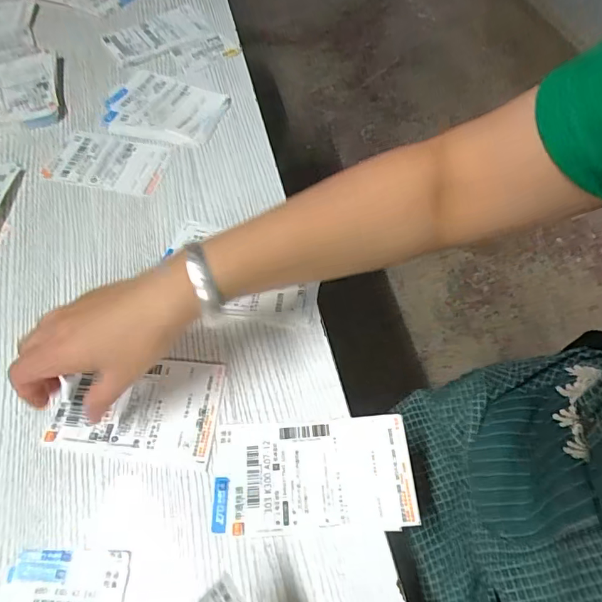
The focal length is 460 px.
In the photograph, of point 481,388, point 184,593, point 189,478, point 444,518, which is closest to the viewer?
point 184,593

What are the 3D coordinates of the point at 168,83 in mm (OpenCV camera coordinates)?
(-162, -266, 556)

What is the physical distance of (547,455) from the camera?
0.353 metres

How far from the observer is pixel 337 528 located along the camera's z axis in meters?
0.311

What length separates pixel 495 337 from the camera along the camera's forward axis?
109.8cm

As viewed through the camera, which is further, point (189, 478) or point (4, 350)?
point (4, 350)

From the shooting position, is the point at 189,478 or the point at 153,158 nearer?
the point at 189,478

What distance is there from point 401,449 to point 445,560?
10.5 cm

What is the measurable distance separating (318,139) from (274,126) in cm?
16.0

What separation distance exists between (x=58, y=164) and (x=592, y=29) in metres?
1.699

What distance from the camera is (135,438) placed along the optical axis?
34.7cm

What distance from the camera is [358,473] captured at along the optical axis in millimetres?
329

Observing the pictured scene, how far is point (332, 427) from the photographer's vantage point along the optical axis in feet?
1.134

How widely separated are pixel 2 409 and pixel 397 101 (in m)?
1.572

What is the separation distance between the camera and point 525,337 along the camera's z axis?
1.093 m

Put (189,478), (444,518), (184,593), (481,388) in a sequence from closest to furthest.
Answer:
1. (184,593)
2. (189,478)
3. (444,518)
4. (481,388)

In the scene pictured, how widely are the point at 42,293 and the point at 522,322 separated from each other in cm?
105.6

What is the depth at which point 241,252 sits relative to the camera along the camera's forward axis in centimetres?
29.3

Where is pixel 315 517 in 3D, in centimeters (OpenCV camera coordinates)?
(1.0, 14.9, 31.5)

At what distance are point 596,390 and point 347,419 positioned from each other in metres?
0.165

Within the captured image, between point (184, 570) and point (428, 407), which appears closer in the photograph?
point (184, 570)

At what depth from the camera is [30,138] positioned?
1.695 feet

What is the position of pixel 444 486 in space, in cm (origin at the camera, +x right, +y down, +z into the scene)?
(12.1, 15.6, 38.4)
